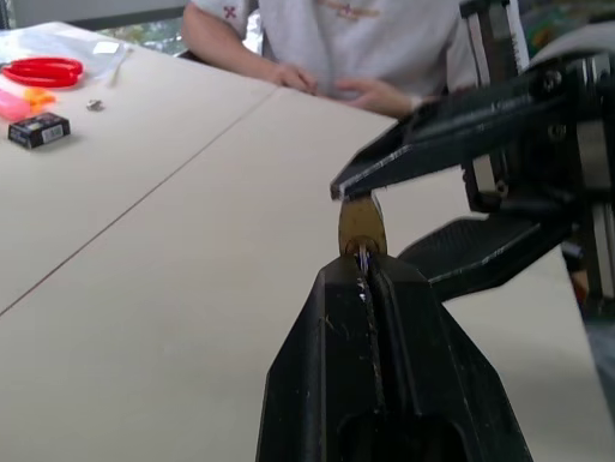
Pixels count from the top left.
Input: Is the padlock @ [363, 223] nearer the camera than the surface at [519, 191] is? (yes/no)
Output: yes
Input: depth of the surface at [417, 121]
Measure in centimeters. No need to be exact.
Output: 11 centimeters
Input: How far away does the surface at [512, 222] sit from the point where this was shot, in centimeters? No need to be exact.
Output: 14 centimeters
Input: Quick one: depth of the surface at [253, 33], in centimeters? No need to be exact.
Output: 83 centimeters
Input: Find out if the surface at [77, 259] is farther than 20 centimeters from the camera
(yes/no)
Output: yes
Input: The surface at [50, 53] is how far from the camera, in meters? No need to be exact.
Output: 0.56 meters
